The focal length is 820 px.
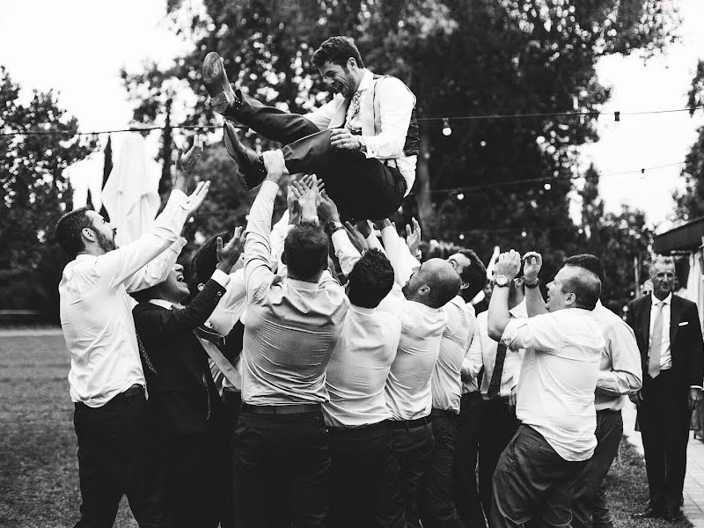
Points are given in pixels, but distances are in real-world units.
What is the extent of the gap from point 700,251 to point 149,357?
11545mm

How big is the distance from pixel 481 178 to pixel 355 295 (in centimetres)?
2185

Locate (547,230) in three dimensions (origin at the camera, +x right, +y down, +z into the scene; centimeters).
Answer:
(603, -104, 2536)

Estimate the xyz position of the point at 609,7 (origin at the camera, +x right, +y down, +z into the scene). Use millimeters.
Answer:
(6613, -6591, 21178)

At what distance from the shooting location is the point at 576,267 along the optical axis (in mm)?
5122

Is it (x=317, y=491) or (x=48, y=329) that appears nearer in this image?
(x=317, y=491)

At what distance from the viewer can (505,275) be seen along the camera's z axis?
16.9 feet

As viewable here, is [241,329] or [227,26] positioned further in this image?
[227,26]

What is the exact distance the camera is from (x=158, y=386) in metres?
5.08

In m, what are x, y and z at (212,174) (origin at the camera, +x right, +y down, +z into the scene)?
(-4.05, -2.59, 23.89)

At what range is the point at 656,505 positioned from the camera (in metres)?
7.49

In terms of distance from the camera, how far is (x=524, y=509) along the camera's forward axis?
188 inches

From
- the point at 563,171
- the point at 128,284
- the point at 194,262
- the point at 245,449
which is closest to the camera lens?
the point at 245,449

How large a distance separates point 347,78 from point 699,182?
30.8 meters

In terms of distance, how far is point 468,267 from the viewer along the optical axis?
20.4ft

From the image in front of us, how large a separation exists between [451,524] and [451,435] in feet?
1.90

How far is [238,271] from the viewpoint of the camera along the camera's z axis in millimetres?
4982

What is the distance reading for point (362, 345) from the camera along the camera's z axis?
4488 mm

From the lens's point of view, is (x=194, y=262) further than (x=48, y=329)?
No

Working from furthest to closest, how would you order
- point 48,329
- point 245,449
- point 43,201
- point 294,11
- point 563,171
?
1. point 48,329
2. point 563,171
3. point 294,11
4. point 43,201
5. point 245,449

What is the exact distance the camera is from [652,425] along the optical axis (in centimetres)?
747

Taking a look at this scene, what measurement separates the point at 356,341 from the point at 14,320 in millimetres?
37312

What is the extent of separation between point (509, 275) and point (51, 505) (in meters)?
5.21
